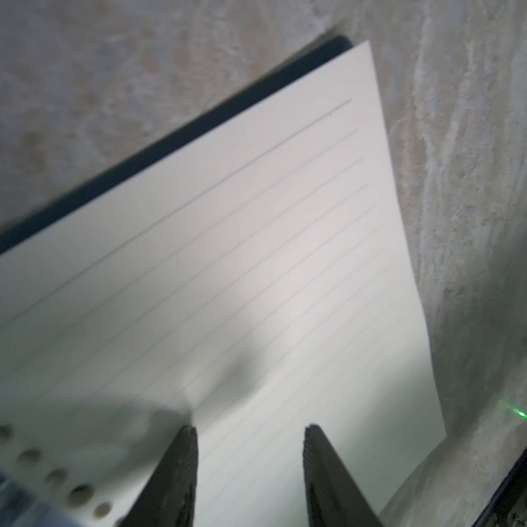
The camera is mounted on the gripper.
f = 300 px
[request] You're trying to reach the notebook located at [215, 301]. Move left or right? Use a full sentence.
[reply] With respect to the fingers, the notebook located at [215, 301] is located on the left.
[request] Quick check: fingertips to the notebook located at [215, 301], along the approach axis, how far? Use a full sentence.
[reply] The remaining forward travel before the fingers are even with the notebook located at [215, 301] is 1.6 cm.
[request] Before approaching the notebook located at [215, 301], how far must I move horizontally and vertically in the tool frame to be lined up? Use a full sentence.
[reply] The gripper should go 1.1 cm to the left and 3.8 cm up.
